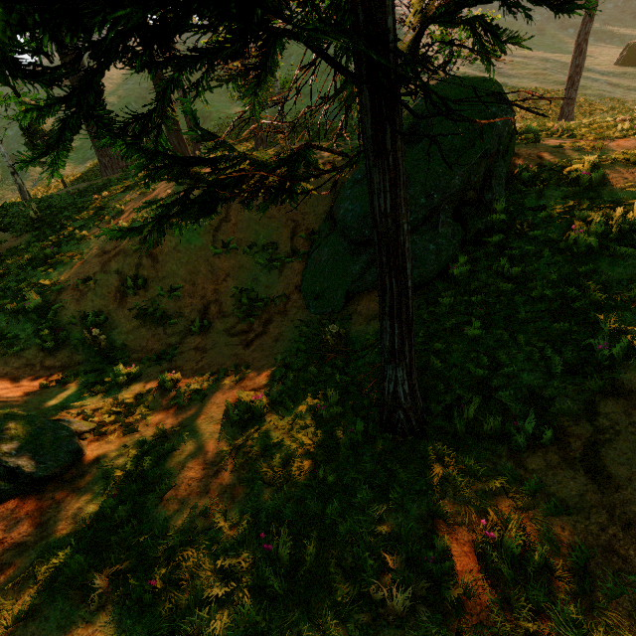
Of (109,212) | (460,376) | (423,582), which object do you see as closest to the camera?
(423,582)

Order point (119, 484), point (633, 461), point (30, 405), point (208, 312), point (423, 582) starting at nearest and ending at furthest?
point (423, 582) < point (633, 461) < point (119, 484) < point (30, 405) < point (208, 312)

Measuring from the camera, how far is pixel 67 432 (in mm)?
5223

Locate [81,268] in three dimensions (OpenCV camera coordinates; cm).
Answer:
(-731, -152, 985)

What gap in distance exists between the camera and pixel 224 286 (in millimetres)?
9508

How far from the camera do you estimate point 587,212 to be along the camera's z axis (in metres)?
6.12

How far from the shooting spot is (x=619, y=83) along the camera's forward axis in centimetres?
3009

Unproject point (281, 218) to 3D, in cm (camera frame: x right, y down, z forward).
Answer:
(-111, -304, 970)

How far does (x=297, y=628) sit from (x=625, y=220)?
7.79 metres

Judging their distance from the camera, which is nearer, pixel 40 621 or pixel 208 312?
pixel 40 621

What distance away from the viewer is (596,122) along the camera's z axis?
11477 mm

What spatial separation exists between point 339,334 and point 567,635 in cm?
554

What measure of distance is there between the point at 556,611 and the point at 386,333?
2934 millimetres

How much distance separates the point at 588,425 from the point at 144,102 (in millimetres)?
52456

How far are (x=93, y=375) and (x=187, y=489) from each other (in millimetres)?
4903

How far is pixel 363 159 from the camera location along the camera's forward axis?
3.36 meters

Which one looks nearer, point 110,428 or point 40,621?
point 40,621

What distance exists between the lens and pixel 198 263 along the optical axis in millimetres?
9641

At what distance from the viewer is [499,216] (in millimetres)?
6914

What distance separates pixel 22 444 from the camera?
15.4ft

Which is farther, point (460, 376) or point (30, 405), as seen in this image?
point (30, 405)

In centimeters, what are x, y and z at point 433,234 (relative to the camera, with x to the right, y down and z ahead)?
(258, -187, 707)

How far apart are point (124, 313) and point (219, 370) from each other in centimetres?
416
